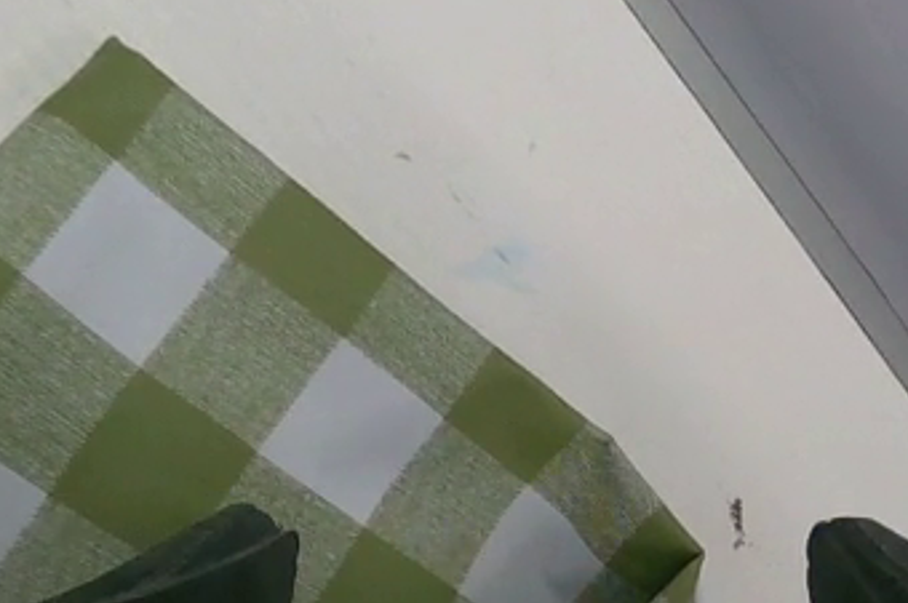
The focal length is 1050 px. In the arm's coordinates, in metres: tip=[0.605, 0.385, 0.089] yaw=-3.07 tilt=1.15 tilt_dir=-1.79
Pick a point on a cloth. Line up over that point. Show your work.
Cloth: pixel (129, 337)
Going straight down, the gripper lands at: (410, 562)
Gap right in the picture: about -0.052 m
Gap up in the picture: about 0.035 m
Picture right, in the arm's axes = (cos(yaw), sin(yaw)) = (cos(-3.07), sin(-3.07)) = (-0.997, -0.072)
Picture up, in the arm's axes = (-sin(yaw), cos(yaw)) = (0.072, -0.997)
Move = gap right * picture right + gap up * picture up = -0.052 * (-0.997, -0.072) + 0.035 * (0.072, -0.997) = (0.054, -0.031) m
Goal = tip + move = (0.605, 0.385) + (0.054, -0.031) = (0.659, 0.354) m
Length of the move = sqrt(0.054^2 + (-0.031)^2) = 0.062 m
Lined up to begin with (within 0.02 m)? 0.062 >= 0.02, so no
